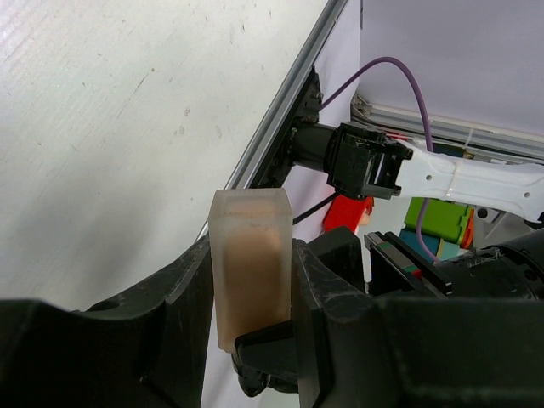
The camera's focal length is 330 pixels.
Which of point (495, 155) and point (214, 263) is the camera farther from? point (495, 155)
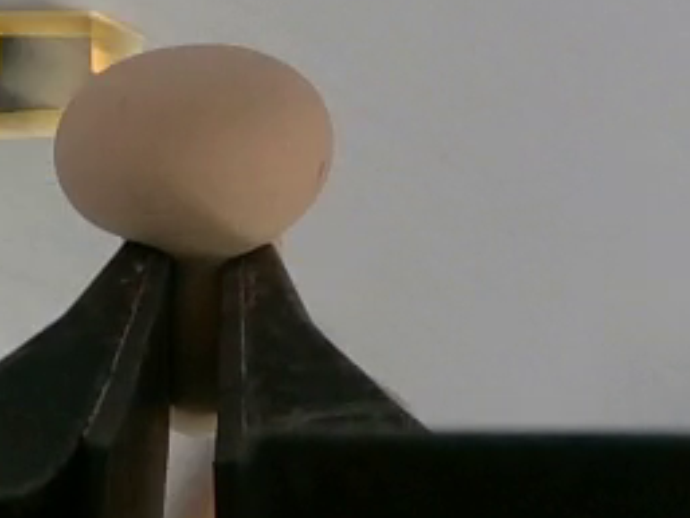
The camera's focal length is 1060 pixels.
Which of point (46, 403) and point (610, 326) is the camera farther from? point (610, 326)
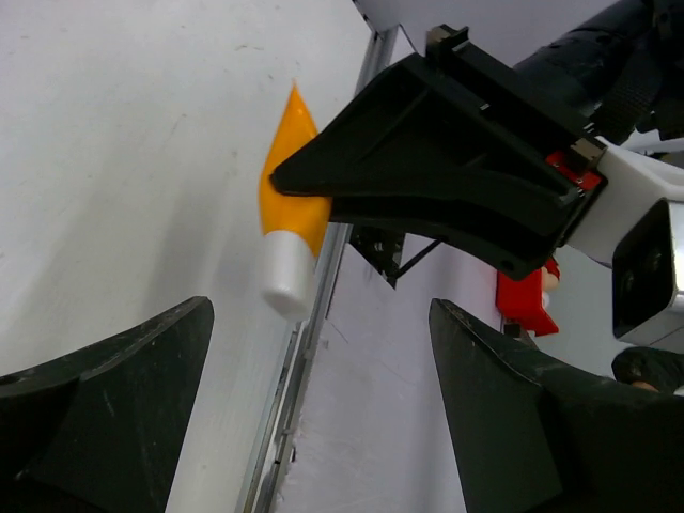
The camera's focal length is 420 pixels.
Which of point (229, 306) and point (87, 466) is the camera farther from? point (229, 306)
